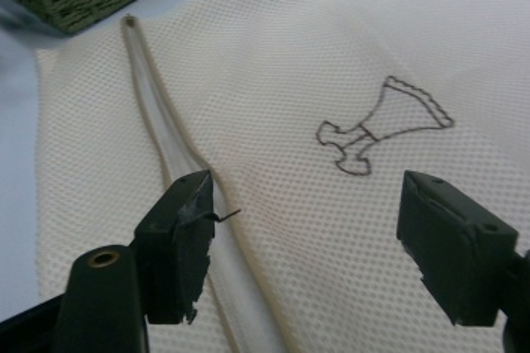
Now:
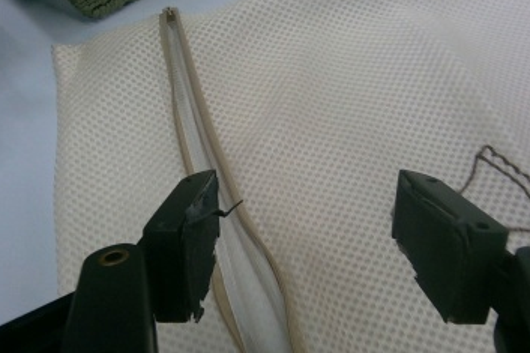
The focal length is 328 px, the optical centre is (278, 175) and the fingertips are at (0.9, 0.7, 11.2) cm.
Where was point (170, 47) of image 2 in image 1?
[131, 43]
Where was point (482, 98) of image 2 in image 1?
[399, 60]
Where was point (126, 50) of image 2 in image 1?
[95, 49]
